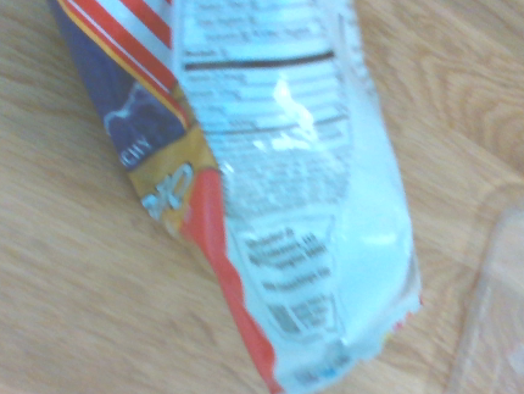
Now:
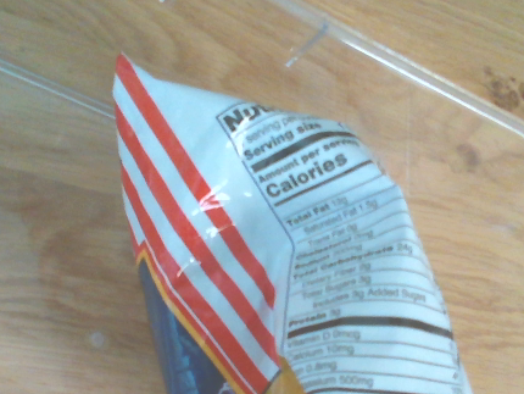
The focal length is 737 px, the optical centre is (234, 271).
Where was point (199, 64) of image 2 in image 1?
out of view
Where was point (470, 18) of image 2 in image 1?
out of view
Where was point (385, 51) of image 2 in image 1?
out of view
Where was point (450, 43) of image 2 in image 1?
out of view
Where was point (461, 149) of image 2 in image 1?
out of view
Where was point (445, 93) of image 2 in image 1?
out of view
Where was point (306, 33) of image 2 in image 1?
out of view
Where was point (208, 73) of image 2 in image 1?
out of view
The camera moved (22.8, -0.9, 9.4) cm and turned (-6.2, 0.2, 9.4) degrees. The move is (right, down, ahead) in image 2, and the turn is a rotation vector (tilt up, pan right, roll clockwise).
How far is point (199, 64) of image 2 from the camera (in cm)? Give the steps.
In image 1: out of view, so can't triangulate
Estimated depth ≈ 27.3 cm
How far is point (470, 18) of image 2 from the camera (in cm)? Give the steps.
In image 1: out of view, so can't triangulate
Estimated depth ≈ 33.7 cm
